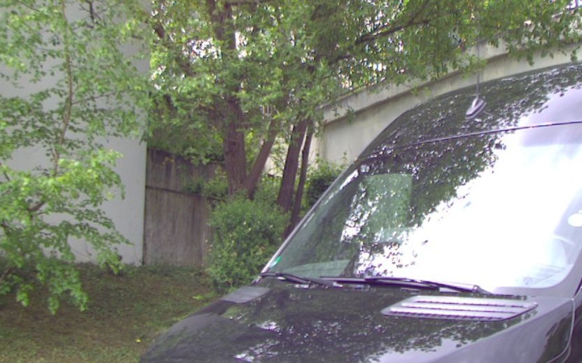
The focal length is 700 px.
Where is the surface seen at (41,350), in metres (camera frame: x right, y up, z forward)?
(-2.38, -1.55, 6.53)

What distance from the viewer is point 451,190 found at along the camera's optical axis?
4.49m

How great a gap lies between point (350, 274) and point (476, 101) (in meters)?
1.10

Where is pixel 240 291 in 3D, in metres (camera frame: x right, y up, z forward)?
(-0.23, -0.50, 3.23)

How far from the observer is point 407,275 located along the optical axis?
8.82 ft

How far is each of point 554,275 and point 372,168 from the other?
167 cm

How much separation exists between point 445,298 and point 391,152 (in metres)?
1.41

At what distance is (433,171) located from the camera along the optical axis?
4495 mm

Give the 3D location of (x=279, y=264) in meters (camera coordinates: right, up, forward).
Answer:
(-0.05, -0.42, 3.57)

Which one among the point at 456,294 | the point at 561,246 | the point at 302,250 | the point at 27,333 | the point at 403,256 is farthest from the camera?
the point at 27,333

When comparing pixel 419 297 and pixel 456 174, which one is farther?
pixel 456 174

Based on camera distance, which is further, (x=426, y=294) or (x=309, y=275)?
(x=309, y=275)

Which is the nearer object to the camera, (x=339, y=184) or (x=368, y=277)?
(x=368, y=277)

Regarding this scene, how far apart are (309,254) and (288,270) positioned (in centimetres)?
17

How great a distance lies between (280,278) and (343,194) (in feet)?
2.22

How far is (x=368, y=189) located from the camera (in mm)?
3704

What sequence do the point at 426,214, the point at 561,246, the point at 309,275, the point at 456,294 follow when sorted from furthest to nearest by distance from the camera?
the point at 426,214 > the point at 309,275 > the point at 561,246 > the point at 456,294

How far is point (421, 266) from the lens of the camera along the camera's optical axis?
2.79 m

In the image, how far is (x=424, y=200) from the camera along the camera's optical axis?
4.50 metres

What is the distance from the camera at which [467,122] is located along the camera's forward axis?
339cm

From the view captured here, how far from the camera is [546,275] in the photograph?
2.67 meters

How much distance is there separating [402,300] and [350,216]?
1.57 metres

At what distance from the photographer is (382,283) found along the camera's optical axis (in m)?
2.76
